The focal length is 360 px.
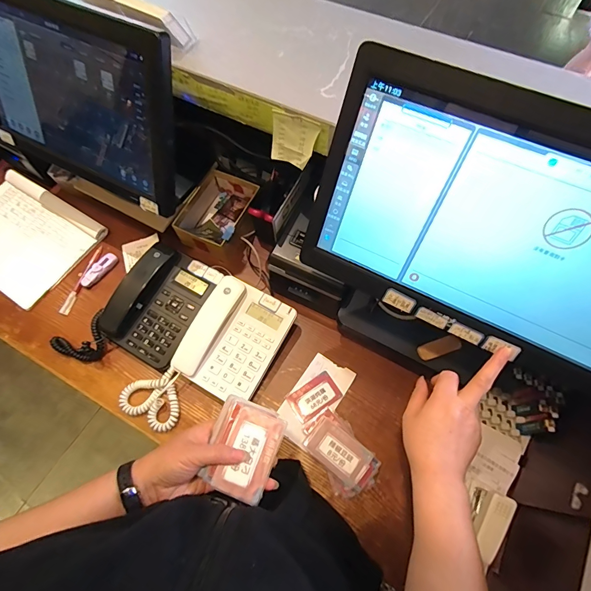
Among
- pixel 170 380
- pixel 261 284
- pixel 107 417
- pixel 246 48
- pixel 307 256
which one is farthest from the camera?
pixel 107 417

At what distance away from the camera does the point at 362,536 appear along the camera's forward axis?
1.777 feet

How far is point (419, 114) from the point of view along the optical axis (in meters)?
0.342

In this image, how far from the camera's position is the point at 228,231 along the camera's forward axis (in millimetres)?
682

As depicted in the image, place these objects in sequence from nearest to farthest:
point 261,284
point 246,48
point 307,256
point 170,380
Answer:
point 307,256, point 246,48, point 170,380, point 261,284

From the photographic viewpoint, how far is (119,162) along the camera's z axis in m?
0.575

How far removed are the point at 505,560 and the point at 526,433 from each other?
18.3 centimetres

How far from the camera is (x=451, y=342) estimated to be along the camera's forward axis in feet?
1.841

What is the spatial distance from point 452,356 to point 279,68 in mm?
518

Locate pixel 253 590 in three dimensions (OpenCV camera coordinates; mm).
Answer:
(-28, 192, 232)

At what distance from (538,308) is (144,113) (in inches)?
21.66

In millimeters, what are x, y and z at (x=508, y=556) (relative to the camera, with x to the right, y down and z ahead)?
(307, 377, 515)

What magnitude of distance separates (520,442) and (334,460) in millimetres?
303

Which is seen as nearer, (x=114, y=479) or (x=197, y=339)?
(x=114, y=479)

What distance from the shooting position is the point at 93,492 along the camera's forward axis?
1.199 feet

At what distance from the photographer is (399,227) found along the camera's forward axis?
0.407 m

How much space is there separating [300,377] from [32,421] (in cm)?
137.6

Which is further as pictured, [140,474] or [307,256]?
[307,256]

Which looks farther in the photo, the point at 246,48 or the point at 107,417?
the point at 107,417

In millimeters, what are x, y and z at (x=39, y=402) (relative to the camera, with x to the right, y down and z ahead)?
(-1033, 434, 1441)

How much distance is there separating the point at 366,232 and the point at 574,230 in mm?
200

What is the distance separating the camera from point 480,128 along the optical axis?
328 millimetres

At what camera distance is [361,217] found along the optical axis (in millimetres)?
421
